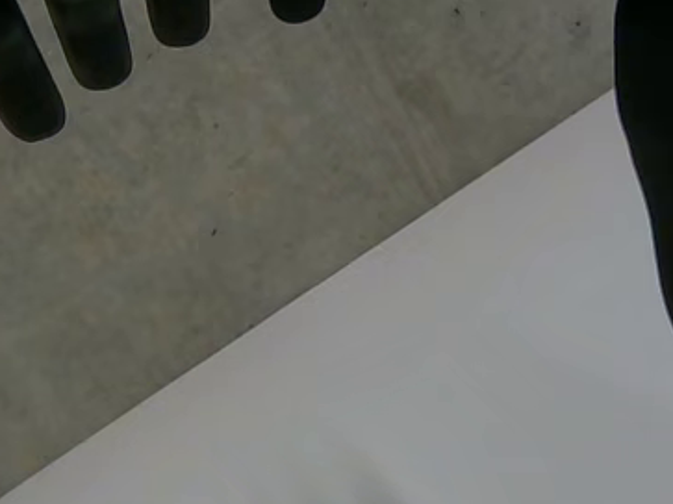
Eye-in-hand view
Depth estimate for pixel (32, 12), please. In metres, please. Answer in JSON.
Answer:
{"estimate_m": 0.597}
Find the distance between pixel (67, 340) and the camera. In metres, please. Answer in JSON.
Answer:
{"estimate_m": 0.661}
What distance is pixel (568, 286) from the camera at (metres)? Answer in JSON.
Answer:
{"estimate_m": 0.481}
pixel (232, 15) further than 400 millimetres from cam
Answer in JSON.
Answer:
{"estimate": true}
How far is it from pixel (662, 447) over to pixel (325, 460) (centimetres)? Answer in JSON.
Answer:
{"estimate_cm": 20.3}
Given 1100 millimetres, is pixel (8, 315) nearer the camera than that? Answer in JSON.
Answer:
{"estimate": true}
